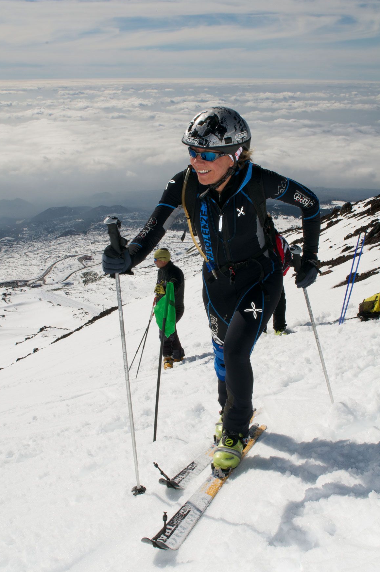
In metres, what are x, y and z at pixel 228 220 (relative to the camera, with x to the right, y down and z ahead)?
(0.42, -0.70, 3.87)

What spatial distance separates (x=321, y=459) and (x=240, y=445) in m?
0.81

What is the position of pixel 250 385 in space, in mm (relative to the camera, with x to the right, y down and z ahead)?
(640, 1038, 3775)

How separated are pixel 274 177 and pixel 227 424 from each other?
107 inches

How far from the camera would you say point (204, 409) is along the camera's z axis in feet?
17.5

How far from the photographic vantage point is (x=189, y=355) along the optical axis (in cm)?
967

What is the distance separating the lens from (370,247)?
60.1 ft

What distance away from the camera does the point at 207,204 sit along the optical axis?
4.04 meters

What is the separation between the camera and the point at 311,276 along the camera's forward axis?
445 centimetres

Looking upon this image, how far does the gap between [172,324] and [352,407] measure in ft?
10.0

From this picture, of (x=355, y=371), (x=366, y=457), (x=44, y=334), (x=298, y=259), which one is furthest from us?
(x=44, y=334)

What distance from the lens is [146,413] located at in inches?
219

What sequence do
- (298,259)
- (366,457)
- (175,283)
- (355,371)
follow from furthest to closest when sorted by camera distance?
(175,283), (355,371), (298,259), (366,457)

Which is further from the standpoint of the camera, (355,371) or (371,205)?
(371,205)

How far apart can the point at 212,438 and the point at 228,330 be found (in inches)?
61.6

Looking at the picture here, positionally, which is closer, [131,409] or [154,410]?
[131,409]

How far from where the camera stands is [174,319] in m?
6.42

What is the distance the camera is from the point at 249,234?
12.8 feet

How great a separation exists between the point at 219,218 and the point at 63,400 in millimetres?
5736

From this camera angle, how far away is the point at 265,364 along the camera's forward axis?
262 inches

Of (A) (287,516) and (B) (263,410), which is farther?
(B) (263,410)

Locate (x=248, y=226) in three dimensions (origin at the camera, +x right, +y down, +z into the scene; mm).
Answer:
(635, -642, 3878)

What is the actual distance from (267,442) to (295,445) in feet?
1.08
